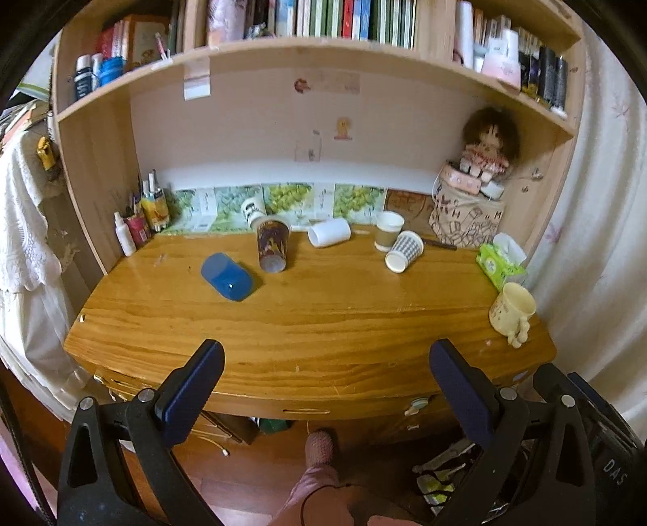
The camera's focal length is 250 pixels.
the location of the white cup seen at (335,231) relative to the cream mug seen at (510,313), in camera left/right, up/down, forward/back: 33.9 centimeters to the left, 18.1 centimeters up and 21.9 centimeters forward
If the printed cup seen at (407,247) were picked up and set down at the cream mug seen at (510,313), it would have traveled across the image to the right.
